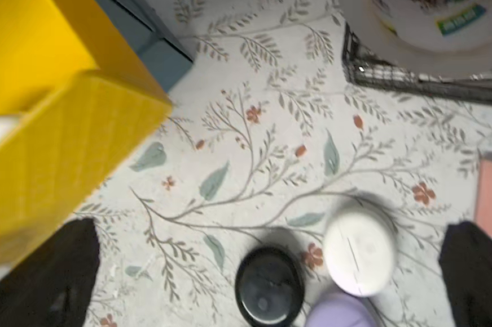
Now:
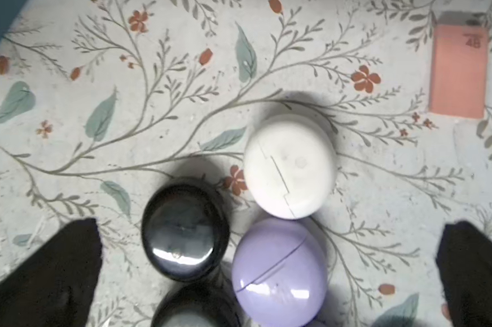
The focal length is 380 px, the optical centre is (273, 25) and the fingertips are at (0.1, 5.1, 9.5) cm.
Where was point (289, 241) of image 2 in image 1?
[354, 313]
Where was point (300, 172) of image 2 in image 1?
[369, 256]
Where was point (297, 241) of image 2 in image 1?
[360, 315]
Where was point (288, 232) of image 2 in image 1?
[353, 306]
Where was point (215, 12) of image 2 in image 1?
[312, 118]
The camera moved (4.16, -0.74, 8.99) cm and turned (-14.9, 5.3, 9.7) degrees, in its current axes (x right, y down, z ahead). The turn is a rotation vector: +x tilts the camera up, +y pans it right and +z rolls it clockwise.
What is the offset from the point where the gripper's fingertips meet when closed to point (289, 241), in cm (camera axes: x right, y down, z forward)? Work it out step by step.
In image 1: (354, 313)
Lens distortion: small, but non-square pixels can throw off triangulation
Depth by eye ~ 19.1 cm
Right of the camera ~ 0.8 cm
Down from the camera ~ 10.2 cm
Offset = (right, down, depth) - fingertips = (0.8, 10.2, 19.1) - (0.1, 5.1, 9.5) = (0.7, 5.1, 9.6) cm
Between the fingers? no
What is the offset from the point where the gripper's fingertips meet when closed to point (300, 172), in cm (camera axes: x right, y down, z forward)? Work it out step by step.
In image 1: (369, 256)
Lens distortion: small, but non-square pixels can throw off triangulation
Depth by eye ~ 19.1 cm
Right of the camera ~ 1.4 cm
Down from the camera ~ 7.0 cm
Offset = (right, down, depth) - fingertips = (1.4, 7.0, 19.1) - (0.1, 5.1, 9.5) = (1.3, 1.9, 9.6) cm
Between the fingers? no
